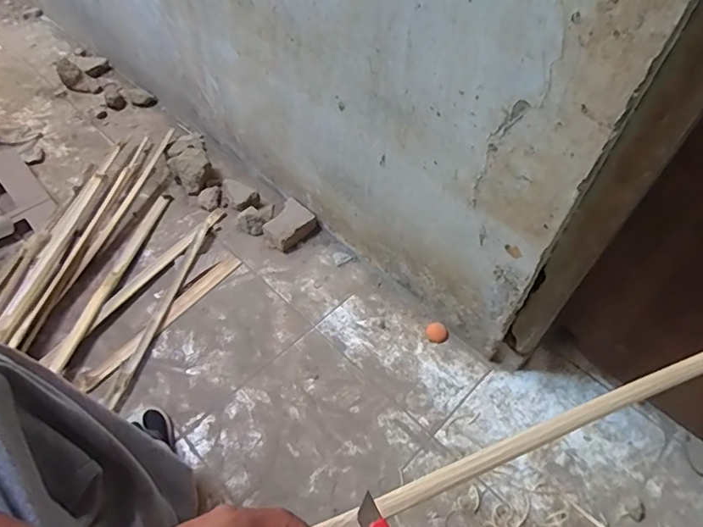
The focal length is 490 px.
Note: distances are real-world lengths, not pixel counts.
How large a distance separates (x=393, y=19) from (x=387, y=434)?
642mm

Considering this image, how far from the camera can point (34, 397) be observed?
44.2 cm

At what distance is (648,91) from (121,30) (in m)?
1.287

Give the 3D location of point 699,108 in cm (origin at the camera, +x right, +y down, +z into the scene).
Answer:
(33.2, -14.9, 46.7)

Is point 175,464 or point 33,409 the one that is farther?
point 175,464

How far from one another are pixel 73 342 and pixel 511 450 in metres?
0.854

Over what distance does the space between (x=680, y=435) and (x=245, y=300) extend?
2.720 feet

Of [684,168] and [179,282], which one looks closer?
[684,168]

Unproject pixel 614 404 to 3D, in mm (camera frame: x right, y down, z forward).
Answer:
(203, 109, 378)

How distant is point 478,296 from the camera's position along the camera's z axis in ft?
2.726

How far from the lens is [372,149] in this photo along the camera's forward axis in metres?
0.803

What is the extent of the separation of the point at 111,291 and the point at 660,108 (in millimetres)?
958

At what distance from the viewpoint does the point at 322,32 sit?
2.428 feet

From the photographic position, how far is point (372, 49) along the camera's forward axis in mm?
683

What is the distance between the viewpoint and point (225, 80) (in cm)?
101.9

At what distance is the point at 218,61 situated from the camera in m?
1.001

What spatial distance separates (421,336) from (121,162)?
834 millimetres

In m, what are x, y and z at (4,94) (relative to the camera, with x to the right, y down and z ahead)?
(-0.997, -0.486, 1.430)

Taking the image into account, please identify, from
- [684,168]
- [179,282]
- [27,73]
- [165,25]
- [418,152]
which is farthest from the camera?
[27,73]

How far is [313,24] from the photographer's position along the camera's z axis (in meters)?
0.743

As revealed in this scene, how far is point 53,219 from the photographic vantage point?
106.9cm

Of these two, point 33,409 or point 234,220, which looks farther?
point 234,220

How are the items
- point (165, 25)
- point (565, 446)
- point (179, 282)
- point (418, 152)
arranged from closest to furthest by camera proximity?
point (418, 152), point (565, 446), point (179, 282), point (165, 25)
